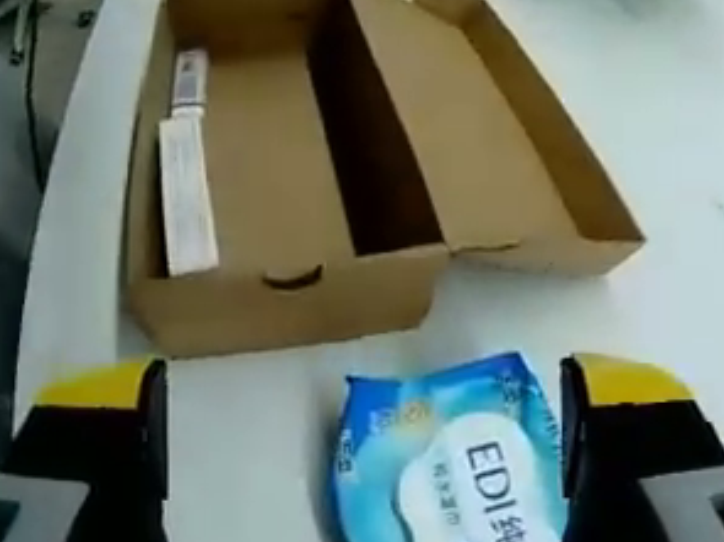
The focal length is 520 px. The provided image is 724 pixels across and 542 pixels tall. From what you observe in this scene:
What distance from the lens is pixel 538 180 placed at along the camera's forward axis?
14.17 inches

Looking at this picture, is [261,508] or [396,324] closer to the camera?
[261,508]

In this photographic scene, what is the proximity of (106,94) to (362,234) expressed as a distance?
27.1cm

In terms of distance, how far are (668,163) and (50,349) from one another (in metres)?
0.517

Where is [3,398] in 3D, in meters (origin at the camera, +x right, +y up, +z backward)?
(-0.252, -0.110, -0.303)

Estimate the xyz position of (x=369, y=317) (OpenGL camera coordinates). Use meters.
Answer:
(0.004, -0.026, -0.289)

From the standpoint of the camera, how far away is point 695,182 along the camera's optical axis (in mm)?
404

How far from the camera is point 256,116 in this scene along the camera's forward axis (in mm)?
402

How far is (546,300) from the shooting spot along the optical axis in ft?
1.098

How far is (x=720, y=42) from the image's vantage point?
0.554 meters

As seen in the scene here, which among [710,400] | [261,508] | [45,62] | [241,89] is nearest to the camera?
[261,508]

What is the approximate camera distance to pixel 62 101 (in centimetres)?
143.4

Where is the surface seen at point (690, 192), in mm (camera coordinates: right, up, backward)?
(295, 53, -395)

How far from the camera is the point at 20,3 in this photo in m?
1.559

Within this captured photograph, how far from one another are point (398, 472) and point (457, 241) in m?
0.117

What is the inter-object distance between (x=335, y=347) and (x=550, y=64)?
371 mm

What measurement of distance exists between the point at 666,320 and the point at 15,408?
1.419 feet

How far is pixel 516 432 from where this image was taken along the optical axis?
251 mm

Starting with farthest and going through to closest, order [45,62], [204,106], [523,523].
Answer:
[45,62]
[204,106]
[523,523]

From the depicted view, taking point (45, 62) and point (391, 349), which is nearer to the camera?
point (391, 349)

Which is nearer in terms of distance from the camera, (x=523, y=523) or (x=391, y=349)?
(x=523, y=523)

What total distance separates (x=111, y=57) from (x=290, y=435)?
395 millimetres

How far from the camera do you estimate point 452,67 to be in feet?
1.292
